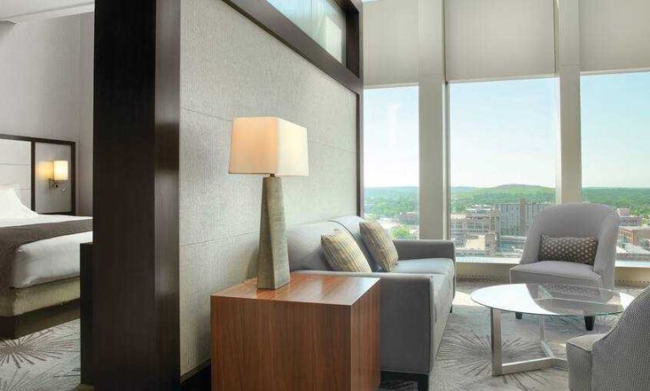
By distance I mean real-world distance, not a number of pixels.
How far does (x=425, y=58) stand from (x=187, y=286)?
4.15 meters

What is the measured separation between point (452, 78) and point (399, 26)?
838 mm

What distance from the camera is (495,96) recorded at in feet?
17.8

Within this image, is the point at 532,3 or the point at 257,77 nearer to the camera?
the point at 257,77

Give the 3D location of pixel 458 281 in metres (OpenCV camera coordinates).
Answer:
(1.44, 0.93, 5.32)

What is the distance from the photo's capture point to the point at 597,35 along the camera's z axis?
4941 mm

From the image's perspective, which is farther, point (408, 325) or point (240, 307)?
point (408, 325)

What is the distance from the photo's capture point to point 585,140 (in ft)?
16.8

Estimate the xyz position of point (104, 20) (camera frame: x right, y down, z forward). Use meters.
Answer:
(-0.82, -0.65, 1.85)

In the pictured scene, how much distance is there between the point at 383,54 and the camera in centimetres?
560

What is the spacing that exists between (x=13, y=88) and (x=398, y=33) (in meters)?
4.33

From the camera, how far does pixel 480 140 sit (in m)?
5.46

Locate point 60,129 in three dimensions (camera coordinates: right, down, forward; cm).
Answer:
(-327, -81, 612)

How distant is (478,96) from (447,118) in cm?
40

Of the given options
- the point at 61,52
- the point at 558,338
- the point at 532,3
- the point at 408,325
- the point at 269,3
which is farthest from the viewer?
the point at 61,52

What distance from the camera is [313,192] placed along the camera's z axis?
3.54 m

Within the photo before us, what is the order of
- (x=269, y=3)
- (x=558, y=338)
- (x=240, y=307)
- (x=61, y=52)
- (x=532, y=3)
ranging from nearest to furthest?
(x=240, y=307) → (x=269, y=3) → (x=558, y=338) → (x=532, y=3) → (x=61, y=52)

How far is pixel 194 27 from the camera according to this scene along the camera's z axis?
81.4 inches

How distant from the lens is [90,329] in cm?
242

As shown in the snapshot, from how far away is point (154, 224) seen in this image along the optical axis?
1.77 meters

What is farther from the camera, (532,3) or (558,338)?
(532,3)

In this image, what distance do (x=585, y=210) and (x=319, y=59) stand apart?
8.07 feet

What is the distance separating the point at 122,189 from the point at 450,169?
4324mm
